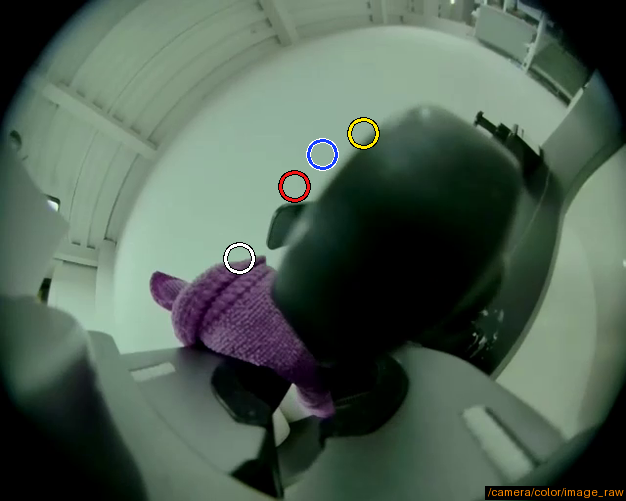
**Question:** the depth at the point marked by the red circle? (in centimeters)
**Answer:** Around 23.3 centimeters.

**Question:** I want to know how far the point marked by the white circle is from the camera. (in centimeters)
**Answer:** That's 23.6 centimeters.

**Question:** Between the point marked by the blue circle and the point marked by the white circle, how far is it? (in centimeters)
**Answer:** About 23.2 centimeters apart.

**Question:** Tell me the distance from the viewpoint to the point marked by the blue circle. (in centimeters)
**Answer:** Around 23.2 centimeters.

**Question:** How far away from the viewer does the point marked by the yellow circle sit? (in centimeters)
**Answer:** 21.8 centimeters, roughly.

